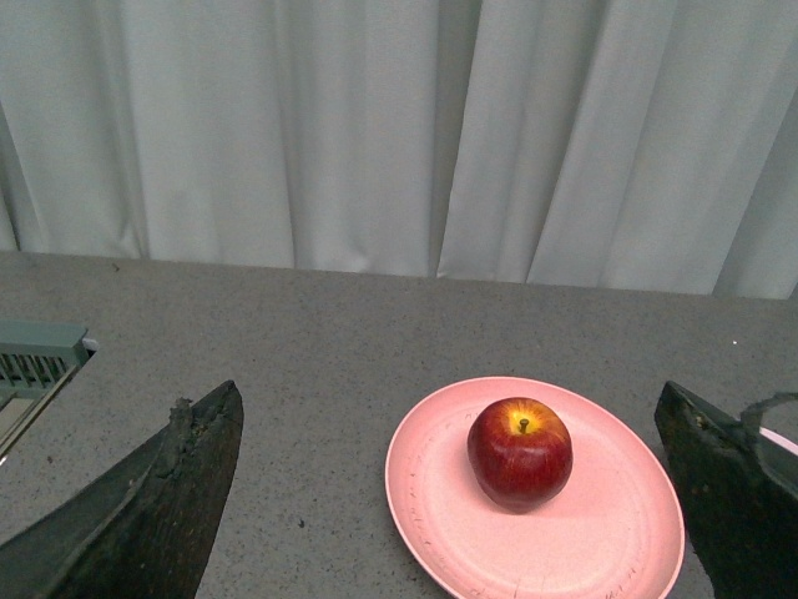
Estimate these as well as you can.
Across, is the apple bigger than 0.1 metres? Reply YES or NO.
NO
